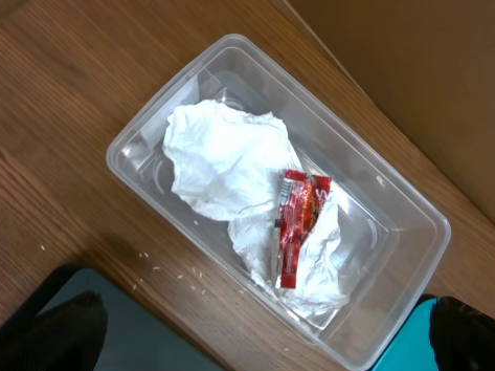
Input: Report the distance the red wrapper near x=305, y=189 lies ahead of the fingertips along the gripper's heading. I need it in metres. A rough figure will do.
Output: 0.29 meters
Input: Is the red wrapper near x=305, y=189 on the gripper's right or left side?
Output: right
